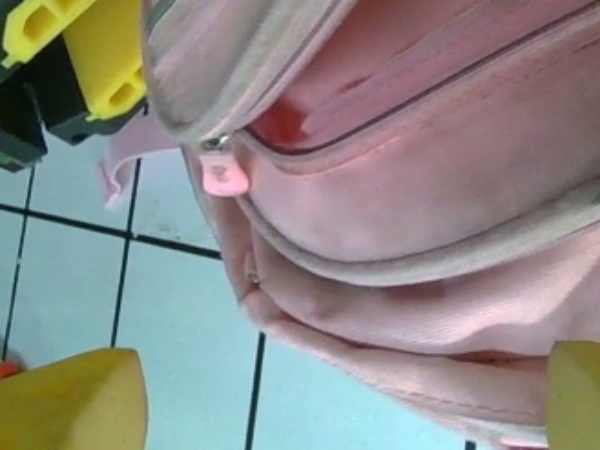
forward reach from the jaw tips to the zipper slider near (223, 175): 113 mm.
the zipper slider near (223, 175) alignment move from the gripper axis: Left by 32 mm and down by 36 mm.
